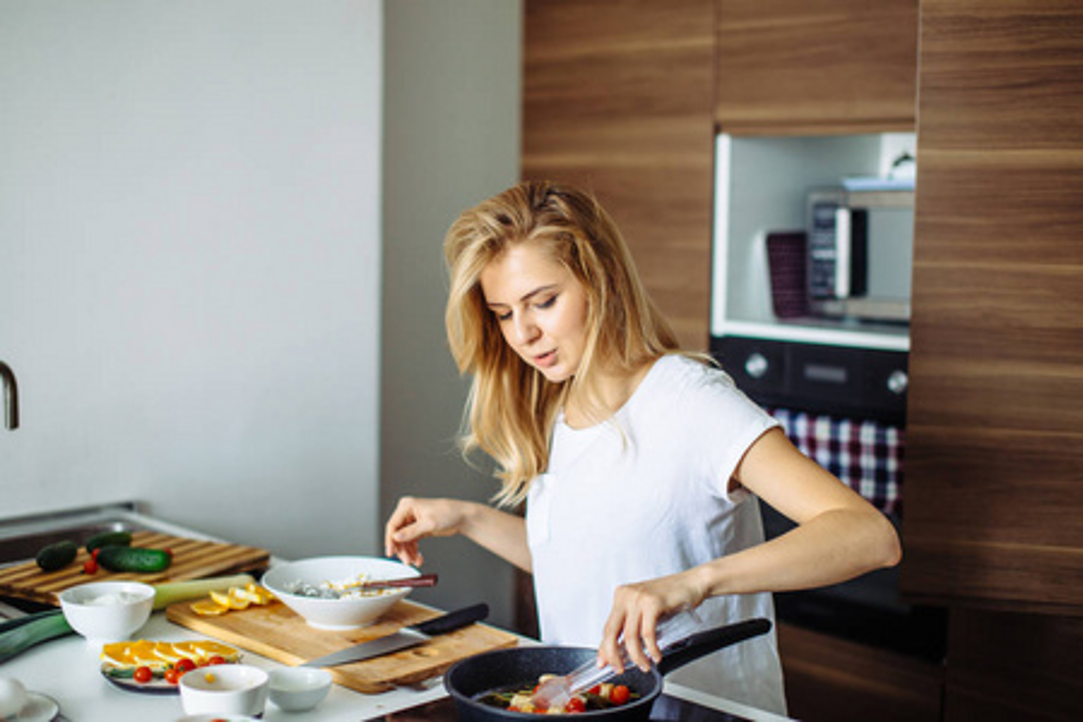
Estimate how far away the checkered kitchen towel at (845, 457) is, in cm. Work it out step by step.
Edge pixels: (771, 412), (900, 508)
Real size ≈ 38.9 cm
Size in the image = √((900 - 771)² + (508 - 412)²) = 161 px
Focal length ≈ 1210 px
Distance from the camera = focal length × real size / size in the image = 1210 × 38.9 / 161 = 292.4 cm
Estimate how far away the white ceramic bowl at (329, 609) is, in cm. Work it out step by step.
Edge pixels: (263, 575), (419, 575)
Real size ≈ 23.5 cm
Size in the image = 419 - 263 = 156 px
Distance from the camera = focal length × real size / size in the image = 1210 × 23.5 / 156 = 182.3 cm
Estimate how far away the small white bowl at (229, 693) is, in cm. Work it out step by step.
Edge pixels: (178, 688), (267, 689)
Real size ≈ 10.4 cm
Size in the image = √((267 - 178)² + (689 - 688)²) = 89 px
Distance from the camera = focal length × real size / size in the image = 1210 × 10.4 / 89 = 141.4 cm
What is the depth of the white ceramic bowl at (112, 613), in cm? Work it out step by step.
Edge pixels: (61, 611), (154, 593)
Real size ≈ 13.6 cm
Size in the image = √((154 - 61)² + (611 - 593)²) = 95 px
Distance from the camera = focal length × real size / size in the image = 1210 × 13.6 / 95 = 173.2 cm
